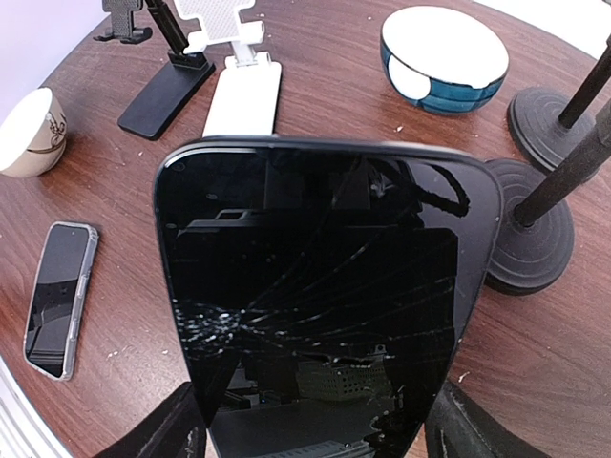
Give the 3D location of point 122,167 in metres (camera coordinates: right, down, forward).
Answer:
(-0.192, -0.061, 0.290)

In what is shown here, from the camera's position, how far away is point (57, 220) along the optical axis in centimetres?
27.9

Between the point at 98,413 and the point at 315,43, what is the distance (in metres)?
0.426

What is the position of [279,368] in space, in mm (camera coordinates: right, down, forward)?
(-8, 36, 76)

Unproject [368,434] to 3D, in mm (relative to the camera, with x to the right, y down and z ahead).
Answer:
(19, 66, 87)

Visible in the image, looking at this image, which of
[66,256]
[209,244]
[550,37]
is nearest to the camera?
[209,244]

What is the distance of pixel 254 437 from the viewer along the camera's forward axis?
8.6 centimetres

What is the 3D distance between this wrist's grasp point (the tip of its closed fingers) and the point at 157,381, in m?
0.181

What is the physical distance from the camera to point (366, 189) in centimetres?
6.1

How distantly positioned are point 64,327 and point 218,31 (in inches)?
11.45

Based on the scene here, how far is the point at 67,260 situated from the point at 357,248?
303mm

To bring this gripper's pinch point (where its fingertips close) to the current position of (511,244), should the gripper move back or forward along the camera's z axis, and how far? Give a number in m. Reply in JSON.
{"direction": "forward", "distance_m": 0.111}

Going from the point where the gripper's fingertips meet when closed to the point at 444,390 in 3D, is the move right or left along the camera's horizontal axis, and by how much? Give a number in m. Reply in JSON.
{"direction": "right", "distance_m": 0.036}

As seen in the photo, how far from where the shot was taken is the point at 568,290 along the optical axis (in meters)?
0.200

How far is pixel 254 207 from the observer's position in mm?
61

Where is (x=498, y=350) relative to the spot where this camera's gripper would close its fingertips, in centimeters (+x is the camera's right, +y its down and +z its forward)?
(13.4, 3.4, 10.2)

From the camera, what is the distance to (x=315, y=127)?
27.8 centimetres

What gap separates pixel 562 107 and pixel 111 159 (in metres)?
0.470

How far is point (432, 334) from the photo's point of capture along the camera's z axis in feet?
0.239

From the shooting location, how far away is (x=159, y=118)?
0.974 ft

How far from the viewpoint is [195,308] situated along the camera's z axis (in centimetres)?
6.9

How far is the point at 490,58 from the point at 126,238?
35.1cm

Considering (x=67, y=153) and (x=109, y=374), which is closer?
(x=109, y=374)

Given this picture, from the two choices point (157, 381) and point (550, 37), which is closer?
point (157, 381)

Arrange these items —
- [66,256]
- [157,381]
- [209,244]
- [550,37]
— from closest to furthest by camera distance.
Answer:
[209,244], [157,381], [66,256], [550,37]

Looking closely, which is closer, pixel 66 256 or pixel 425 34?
pixel 425 34

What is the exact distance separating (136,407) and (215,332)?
0.213m
